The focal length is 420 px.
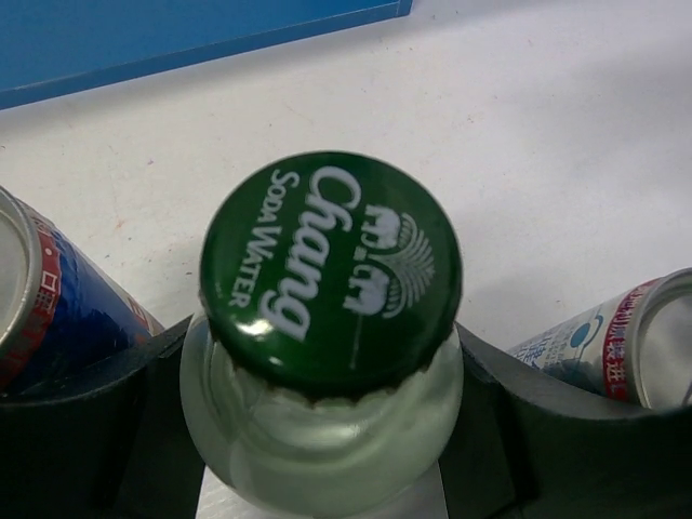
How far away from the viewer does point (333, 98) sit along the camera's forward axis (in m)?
0.27

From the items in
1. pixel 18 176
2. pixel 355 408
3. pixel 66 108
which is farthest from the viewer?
pixel 66 108

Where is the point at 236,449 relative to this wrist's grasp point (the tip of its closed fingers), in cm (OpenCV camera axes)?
(-1.4, 1.6, -7.3)

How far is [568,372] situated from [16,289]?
111mm

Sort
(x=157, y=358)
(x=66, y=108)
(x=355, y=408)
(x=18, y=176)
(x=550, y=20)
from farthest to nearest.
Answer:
(x=550, y=20) → (x=66, y=108) → (x=18, y=176) → (x=157, y=358) → (x=355, y=408)

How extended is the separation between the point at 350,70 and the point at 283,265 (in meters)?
0.26

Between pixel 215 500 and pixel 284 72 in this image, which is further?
pixel 284 72

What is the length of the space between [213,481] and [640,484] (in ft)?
0.29

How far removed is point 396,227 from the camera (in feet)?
0.24

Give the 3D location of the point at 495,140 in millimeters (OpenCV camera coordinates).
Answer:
(98, -79, 272)

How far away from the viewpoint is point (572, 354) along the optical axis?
96mm

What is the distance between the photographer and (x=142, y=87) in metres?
0.26

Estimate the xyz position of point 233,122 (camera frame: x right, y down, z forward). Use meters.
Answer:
(-0.068, -0.086, 0.259)

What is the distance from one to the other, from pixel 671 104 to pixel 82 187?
1.293ft

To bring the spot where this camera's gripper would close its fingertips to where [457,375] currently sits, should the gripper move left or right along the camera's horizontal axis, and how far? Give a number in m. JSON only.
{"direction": "right", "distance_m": 0.030}

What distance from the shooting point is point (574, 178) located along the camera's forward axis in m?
0.27

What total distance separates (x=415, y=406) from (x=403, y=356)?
1.8 cm

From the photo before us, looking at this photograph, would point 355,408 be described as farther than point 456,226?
No

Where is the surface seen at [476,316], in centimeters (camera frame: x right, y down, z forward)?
(6.9, 2.8, 22.1)

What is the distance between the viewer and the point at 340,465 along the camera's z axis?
75mm

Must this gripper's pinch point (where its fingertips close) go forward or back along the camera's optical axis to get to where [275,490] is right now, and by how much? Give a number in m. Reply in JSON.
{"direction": "back", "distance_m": 0.073}

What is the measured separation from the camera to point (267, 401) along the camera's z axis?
0.228 ft

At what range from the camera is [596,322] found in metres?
0.09

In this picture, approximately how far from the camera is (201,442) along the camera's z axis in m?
0.08

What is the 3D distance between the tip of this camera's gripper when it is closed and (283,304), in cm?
8.6

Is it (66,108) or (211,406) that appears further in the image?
(66,108)

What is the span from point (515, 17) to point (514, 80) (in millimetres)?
70
